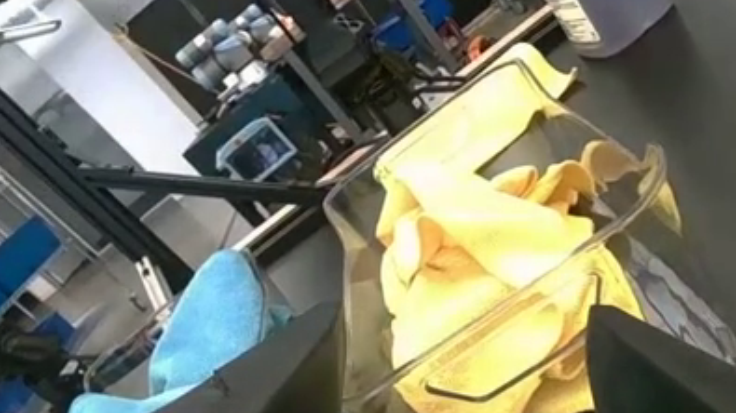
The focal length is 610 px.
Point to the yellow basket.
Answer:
(505,293)

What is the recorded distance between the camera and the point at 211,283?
0.434 m

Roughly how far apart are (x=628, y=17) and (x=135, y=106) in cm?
534.7

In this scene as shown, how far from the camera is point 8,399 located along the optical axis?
3704mm

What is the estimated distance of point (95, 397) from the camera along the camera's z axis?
1.284 ft

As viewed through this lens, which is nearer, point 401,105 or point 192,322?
point 192,322

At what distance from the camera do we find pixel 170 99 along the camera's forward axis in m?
5.338

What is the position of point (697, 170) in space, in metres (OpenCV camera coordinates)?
(0.209, -0.023, 0.367)

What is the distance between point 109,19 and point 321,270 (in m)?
5.082

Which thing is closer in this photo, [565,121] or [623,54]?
[565,121]

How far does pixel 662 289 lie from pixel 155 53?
17.575 ft

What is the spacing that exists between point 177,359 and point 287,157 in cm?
258.1

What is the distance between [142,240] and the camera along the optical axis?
788 millimetres

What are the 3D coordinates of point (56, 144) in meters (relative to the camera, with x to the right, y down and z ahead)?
(-0.375, -0.075, 0.757)

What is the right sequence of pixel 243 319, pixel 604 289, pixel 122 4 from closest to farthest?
pixel 604 289 → pixel 243 319 → pixel 122 4

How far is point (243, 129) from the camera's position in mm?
2938

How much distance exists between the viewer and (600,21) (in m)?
0.572

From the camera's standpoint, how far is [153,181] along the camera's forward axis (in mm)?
759
